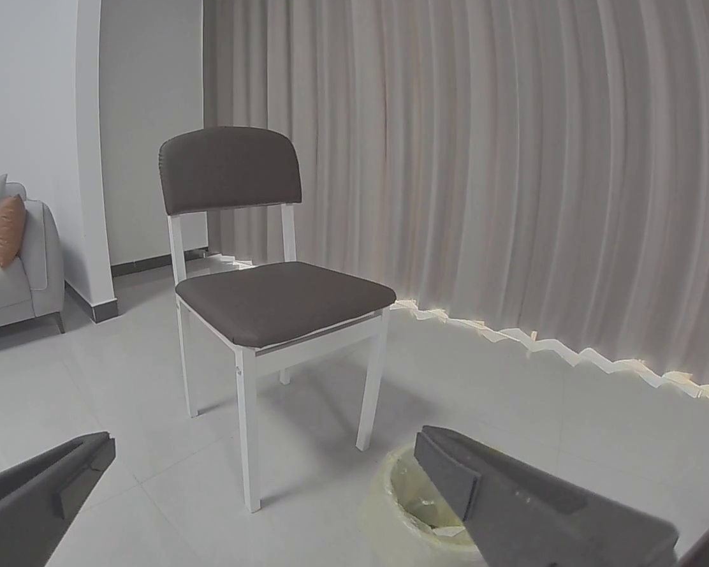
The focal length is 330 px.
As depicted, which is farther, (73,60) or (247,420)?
(73,60)

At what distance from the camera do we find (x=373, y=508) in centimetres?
46.1

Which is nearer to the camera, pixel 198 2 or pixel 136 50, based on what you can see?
pixel 136 50

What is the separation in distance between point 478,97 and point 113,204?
226.9 cm

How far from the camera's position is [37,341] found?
101.0 centimetres

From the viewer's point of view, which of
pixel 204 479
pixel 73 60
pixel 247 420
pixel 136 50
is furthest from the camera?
pixel 136 50

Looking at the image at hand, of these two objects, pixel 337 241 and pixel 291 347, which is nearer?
pixel 291 347

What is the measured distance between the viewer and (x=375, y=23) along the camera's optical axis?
1.536 metres

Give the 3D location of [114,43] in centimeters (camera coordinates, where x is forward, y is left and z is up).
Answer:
(151.4, 151.2, 167.9)

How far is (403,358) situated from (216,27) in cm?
268.2

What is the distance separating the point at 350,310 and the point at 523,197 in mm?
1183

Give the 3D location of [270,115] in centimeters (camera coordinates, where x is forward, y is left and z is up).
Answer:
(196.0, 50.3, 109.9)

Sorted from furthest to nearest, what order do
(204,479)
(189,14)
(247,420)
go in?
(189,14) → (204,479) → (247,420)

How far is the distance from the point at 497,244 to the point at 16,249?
2.089m

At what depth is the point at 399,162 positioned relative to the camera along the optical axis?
1664 mm

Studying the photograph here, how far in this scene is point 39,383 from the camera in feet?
2.557

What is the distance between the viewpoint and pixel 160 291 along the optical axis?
5.864ft

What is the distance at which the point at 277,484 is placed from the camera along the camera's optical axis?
69.1cm

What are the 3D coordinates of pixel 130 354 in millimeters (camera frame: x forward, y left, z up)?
(1094, 871, -296)

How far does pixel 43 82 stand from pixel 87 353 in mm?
1539

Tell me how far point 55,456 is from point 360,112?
1891mm

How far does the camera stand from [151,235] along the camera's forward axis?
212.4 centimetres

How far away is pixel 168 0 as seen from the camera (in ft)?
5.745
